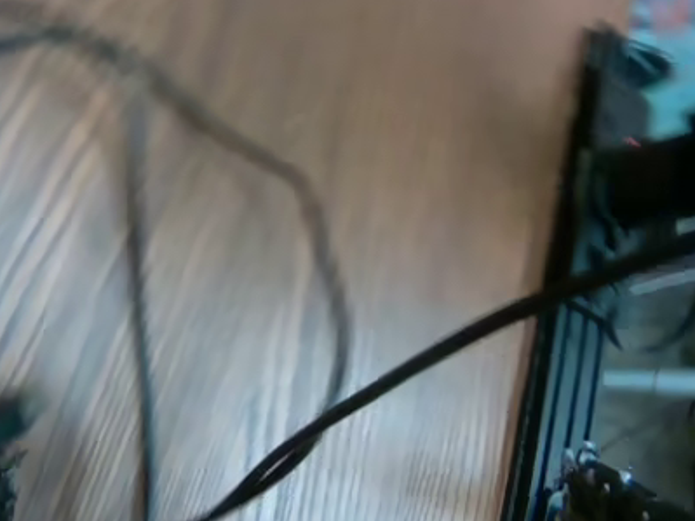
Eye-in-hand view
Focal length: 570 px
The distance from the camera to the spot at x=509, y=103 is 443 millimeters.
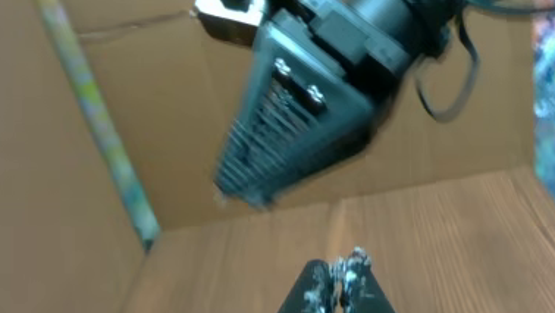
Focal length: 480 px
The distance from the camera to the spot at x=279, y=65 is 227 millimeters.
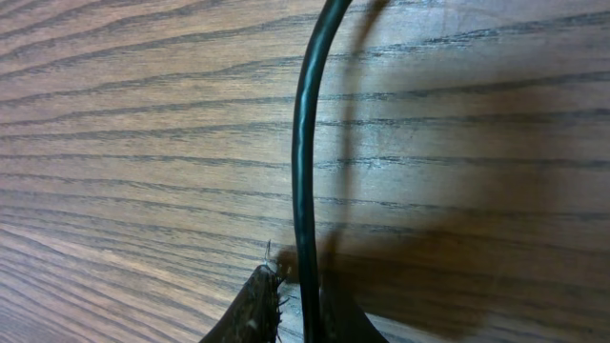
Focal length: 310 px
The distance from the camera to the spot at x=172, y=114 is 108 millimeters.
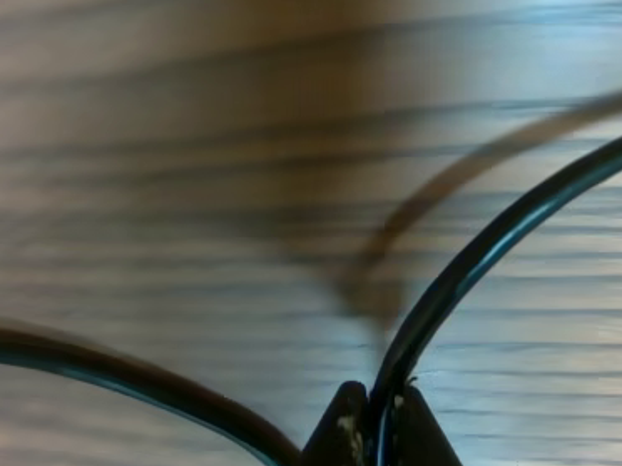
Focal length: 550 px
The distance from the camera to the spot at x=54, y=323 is 122 millimeters.
